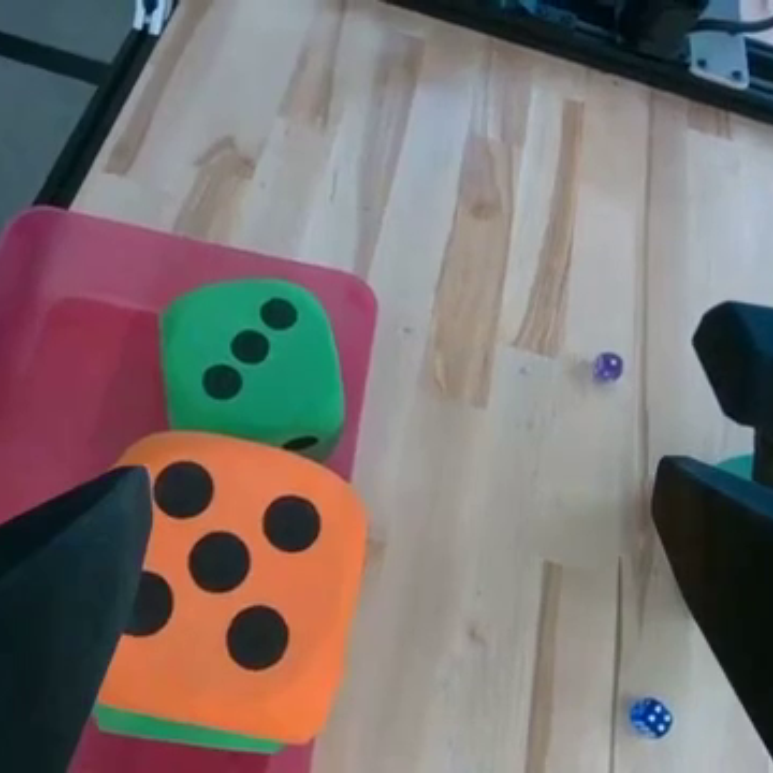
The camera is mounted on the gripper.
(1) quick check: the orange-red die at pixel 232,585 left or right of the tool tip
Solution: left
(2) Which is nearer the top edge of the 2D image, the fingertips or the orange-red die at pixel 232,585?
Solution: the fingertips
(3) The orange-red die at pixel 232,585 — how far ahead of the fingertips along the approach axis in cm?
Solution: 6.6
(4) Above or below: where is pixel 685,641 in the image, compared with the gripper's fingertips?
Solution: below
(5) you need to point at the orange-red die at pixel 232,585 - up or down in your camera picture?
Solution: down
